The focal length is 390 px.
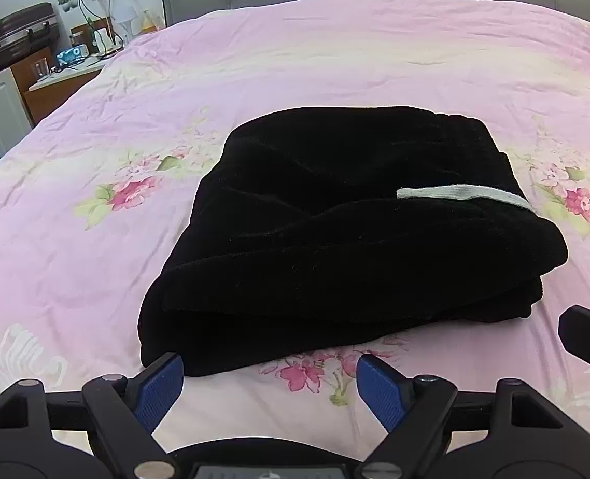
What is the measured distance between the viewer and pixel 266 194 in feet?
1.062

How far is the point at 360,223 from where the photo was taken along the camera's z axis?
0.270 meters

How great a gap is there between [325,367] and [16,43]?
213.1 centimetres

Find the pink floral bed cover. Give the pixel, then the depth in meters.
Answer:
(320, 56), 0.812 meters

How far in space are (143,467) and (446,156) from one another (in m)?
0.337

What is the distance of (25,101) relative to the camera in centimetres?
152.0

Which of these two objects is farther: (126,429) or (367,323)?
(367,323)

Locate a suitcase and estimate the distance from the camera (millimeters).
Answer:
(9,33), 1331 millimeters

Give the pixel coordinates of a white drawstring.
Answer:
(465, 195)

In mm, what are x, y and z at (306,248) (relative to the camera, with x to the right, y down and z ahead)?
(8, 6, 253)

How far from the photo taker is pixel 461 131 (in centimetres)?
34.1

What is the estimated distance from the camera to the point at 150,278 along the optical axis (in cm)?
34.3

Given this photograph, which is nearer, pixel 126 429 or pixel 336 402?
pixel 126 429

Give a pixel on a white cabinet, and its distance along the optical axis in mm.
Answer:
(1, 108), 1537 mm

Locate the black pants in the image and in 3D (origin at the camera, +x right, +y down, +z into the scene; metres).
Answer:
(346, 243), at (0.034, 0.002, 0.258)

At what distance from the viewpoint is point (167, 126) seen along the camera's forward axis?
0.610m

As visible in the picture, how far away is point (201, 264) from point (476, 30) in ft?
3.368

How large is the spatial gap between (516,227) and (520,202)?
37 millimetres

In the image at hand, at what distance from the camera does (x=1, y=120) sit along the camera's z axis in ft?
5.200

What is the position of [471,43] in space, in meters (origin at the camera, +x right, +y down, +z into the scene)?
(0.453, -0.501, 0.811)

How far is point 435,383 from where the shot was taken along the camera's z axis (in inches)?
3.70

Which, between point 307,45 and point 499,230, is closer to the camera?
point 499,230
